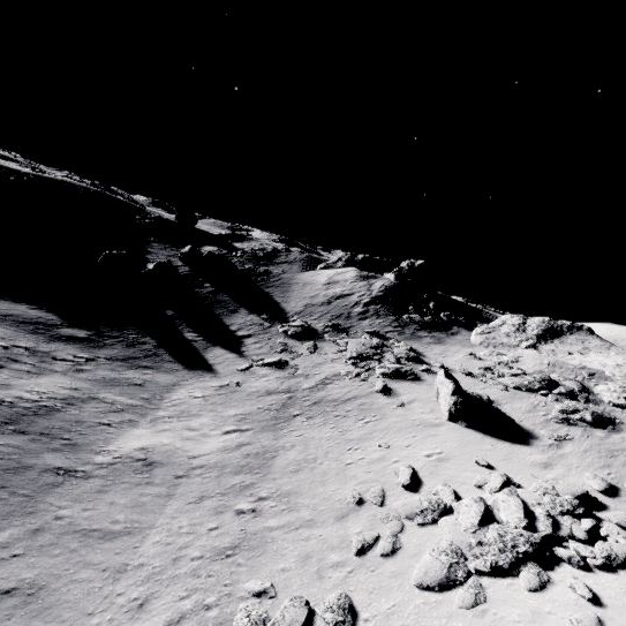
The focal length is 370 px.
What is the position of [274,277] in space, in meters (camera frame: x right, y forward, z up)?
(-4.22, 41.66, 4.08)

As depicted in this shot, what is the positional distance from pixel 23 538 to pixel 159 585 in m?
4.17

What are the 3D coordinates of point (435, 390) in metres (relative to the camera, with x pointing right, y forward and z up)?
(6.78, 20.39, -4.24)

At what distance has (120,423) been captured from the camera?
18079 mm

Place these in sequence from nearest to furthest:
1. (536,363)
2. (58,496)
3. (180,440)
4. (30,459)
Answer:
(58,496) → (30,459) → (180,440) → (536,363)

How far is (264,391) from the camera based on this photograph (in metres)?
23.1

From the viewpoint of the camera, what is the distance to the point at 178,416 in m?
19.8

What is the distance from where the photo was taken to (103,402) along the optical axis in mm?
19217

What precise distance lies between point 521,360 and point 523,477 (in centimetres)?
1353

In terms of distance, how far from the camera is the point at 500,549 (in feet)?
36.2

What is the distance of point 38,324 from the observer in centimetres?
2540

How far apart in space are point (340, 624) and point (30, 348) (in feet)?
71.2

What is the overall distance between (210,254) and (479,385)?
102ft

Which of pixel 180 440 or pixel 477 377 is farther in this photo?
pixel 477 377

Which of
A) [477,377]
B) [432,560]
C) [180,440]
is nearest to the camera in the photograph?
[432,560]

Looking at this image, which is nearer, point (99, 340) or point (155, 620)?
point (155, 620)

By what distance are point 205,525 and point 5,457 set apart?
25.1 ft

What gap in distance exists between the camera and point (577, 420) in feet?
57.8

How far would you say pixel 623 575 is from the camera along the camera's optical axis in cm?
998

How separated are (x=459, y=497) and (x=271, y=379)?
44.5 feet

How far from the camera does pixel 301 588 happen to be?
1080 centimetres

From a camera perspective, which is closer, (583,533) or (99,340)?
(583,533)

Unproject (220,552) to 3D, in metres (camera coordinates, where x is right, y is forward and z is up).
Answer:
(-2.79, 11.79, -7.29)
